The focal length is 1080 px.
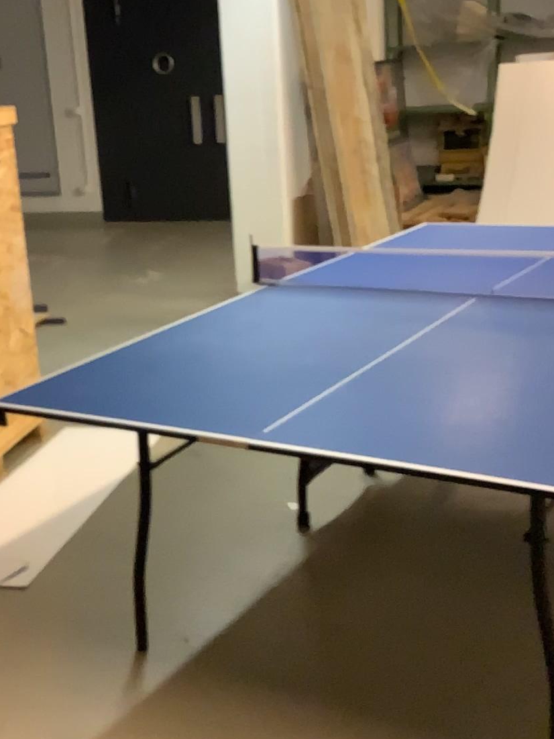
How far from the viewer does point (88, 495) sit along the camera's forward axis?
12.7ft

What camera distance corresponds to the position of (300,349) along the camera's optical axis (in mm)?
2811

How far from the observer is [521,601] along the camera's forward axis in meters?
3.04

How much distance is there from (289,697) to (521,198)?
305 centimetres

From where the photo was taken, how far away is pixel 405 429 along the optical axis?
87.0 inches

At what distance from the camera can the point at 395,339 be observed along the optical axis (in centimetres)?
284

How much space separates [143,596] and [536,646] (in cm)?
110

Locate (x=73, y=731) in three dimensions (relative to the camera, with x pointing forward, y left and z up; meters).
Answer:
(2.54, 0.47, -0.84)

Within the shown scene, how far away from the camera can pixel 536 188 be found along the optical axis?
5.00m

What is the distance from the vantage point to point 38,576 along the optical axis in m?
3.33

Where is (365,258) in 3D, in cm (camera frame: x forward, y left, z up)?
(371, -30, 38)

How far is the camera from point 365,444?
6.97ft

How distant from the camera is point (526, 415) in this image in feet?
7.39

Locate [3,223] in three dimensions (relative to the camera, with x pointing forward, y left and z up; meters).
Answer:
(4.13, 1.06, 0.57)
